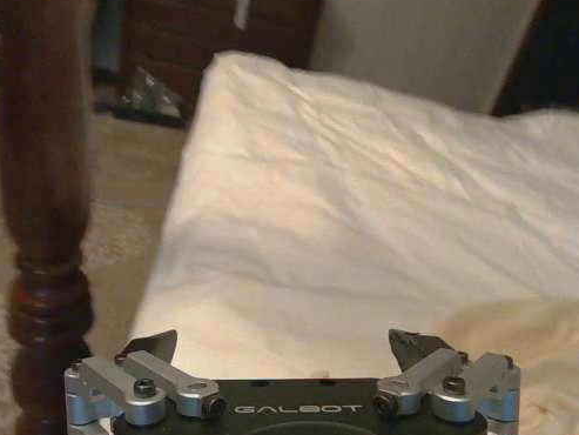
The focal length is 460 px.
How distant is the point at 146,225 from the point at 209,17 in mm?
1626

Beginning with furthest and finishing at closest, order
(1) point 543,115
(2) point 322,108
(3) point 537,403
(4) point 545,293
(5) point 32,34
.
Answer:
1. (1) point 543,115
2. (2) point 322,108
3. (4) point 545,293
4. (5) point 32,34
5. (3) point 537,403

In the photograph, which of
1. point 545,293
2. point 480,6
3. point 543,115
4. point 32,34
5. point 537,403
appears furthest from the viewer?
point 480,6

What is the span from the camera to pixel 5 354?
101.7 centimetres

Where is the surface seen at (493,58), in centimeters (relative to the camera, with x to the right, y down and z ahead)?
(153.4, -119.8, 362.1)

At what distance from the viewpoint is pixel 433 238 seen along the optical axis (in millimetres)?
589

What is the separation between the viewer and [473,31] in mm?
3510

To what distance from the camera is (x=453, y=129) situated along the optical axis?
1.280 metres

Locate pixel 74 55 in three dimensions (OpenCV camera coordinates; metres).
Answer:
(-0.205, -0.154, 0.431)

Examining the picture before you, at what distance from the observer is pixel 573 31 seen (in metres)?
3.348

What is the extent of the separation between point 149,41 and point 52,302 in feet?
8.527

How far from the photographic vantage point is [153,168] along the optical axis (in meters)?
2.152

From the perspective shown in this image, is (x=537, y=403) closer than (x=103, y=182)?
Yes

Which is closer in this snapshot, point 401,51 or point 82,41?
point 82,41

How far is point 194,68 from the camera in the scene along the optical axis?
2.879 m

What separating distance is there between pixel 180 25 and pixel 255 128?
224.0 centimetres

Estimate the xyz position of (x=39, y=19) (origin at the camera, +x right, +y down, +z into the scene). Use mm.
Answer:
(-218, -173, 393)

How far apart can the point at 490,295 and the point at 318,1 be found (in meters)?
2.663

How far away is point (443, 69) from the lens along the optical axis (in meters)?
3.614

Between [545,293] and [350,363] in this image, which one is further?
[545,293]

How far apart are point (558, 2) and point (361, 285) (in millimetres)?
3697

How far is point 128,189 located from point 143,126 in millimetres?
871

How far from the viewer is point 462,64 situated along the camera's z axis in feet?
11.856
